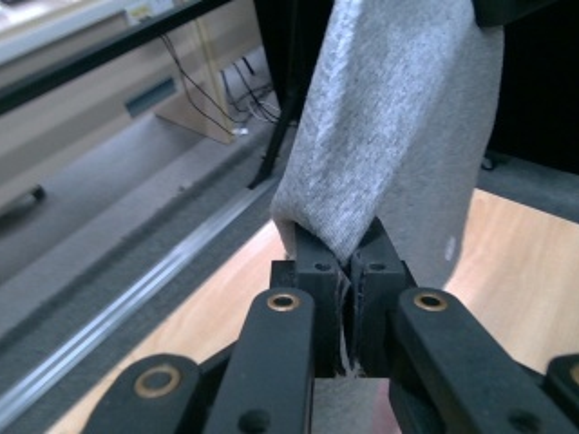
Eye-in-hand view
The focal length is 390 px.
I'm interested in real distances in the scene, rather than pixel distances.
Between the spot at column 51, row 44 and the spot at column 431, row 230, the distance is 124.3 cm.
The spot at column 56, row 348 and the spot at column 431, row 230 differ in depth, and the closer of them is the spot at column 431, row 230.
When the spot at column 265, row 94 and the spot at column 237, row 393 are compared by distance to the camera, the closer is the spot at column 237, row 393.
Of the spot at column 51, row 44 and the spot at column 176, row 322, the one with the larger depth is the spot at column 51, row 44.
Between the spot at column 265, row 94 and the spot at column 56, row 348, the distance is 145.4 cm.
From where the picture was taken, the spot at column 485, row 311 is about 45.4 cm away.
